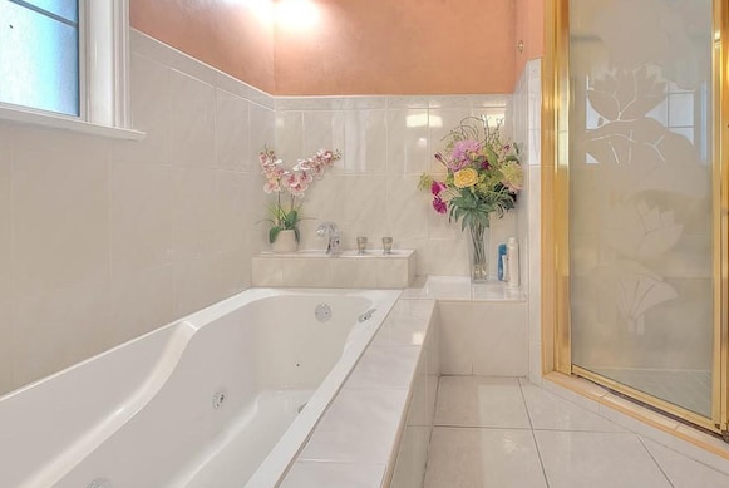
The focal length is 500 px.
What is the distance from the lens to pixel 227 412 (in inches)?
73.0

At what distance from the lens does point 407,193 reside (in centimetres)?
302

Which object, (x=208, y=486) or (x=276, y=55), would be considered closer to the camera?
(x=208, y=486)

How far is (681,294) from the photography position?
1.79 metres

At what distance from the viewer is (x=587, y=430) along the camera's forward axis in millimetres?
1834

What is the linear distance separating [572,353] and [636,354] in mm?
297

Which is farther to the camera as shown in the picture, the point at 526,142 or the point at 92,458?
the point at 526,142

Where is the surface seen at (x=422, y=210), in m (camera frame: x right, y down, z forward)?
(0.34, -0.20, 3.02)

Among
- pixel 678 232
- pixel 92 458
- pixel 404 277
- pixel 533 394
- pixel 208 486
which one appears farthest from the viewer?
pixel 404 277

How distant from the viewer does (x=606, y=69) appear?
6.79ft

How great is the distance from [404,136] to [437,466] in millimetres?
1949

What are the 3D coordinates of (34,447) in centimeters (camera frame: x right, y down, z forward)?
(-72, 45, 108)

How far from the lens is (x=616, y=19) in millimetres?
2019

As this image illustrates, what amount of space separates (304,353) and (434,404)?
63 centimetres

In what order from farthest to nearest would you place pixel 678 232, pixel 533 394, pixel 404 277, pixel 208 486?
pixel 404 277
pixel 533 394
pixel 678 232
pixel 208 486

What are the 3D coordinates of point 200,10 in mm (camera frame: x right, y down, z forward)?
(-718, -1018, 2191)

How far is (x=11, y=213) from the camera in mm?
1247

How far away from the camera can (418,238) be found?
3.04 metres

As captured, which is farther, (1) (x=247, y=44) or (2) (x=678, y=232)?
(1) (x=247, y=44)

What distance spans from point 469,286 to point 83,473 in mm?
2024

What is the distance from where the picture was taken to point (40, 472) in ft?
3.49

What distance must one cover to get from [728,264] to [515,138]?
1.45 meters

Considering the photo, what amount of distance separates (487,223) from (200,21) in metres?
1.79
